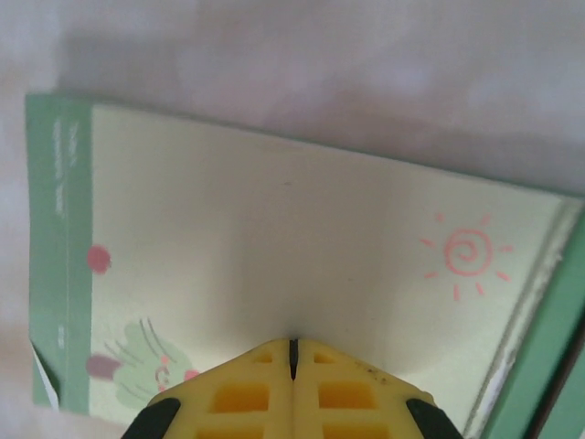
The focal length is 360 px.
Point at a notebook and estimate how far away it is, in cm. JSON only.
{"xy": [194, 241], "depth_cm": 10.0}
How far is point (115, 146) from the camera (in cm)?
9.6
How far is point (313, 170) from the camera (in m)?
0.090
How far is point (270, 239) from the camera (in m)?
0.096
